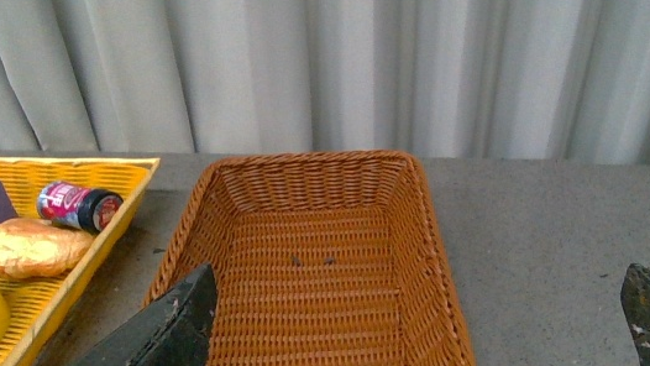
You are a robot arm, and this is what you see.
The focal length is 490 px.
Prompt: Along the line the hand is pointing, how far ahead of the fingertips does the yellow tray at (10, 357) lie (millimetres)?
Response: 157 millimetres

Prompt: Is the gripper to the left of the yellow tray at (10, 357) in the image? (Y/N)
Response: N

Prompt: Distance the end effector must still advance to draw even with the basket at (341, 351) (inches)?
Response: 7.6 inches

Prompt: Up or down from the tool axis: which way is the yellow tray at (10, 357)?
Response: down

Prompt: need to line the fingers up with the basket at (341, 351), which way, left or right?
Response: left

